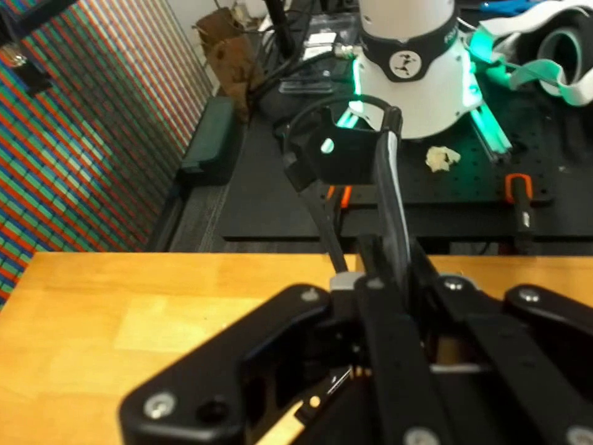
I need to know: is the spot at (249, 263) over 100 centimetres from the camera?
no
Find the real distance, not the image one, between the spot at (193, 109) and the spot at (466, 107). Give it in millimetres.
It's about 1440 millimetres.
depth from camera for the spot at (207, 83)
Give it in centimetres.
About 198.1 centimetres.
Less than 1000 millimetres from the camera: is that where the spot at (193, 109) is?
no
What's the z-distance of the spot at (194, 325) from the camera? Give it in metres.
0.585 metres or so.
